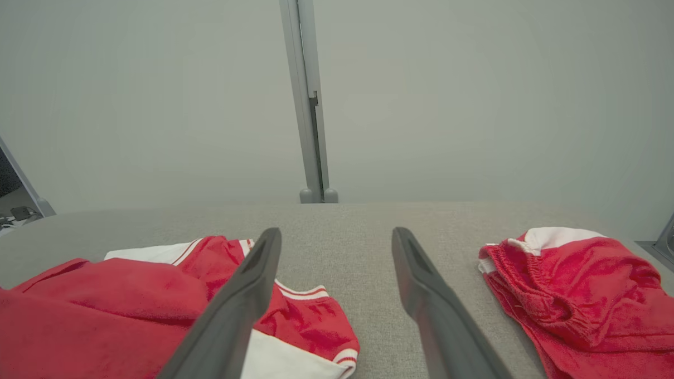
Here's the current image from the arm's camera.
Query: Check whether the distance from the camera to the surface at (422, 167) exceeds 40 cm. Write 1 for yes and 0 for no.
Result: 1
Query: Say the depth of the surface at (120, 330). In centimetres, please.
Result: Somewhere near 19.8 cm.
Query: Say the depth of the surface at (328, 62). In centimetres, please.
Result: Maybe 65.3 cm.
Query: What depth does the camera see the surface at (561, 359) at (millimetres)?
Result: 190 mm from the camera.
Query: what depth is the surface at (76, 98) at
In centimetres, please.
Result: 74.9 cm from the camera.
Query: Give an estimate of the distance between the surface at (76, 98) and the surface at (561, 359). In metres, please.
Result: Straight line: 1.126 m.
